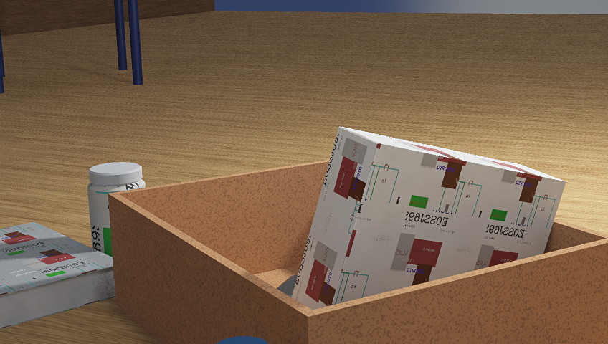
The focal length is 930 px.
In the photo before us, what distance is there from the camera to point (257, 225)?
41.06 inches

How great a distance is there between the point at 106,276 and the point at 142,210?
5.52 inches

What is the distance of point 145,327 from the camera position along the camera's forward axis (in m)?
0.910

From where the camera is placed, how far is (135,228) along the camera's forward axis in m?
0.894

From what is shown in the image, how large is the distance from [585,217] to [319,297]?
63.3cm

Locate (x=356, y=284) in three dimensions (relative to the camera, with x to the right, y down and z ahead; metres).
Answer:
(0.041, 0.088, 0.728)

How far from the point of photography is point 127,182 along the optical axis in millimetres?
1041

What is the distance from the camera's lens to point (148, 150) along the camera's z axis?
175.2 cm

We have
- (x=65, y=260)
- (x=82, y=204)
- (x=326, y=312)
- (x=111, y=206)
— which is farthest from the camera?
(x=82, y=204)

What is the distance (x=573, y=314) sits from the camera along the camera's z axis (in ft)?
2.469

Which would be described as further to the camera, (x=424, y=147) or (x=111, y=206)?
(x=111, y=206)

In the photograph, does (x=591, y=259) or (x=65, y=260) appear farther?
(x=65, y=260)

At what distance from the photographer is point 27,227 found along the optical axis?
1.145 meters

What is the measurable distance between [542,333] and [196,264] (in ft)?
0.932

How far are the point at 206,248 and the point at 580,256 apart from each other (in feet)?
0.988

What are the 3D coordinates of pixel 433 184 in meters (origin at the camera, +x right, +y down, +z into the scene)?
(0.102, 0.010, 0.739)

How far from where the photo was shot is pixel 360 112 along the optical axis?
6.949 feet

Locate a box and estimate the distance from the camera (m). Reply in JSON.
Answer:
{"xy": [417, 217], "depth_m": 0.740}
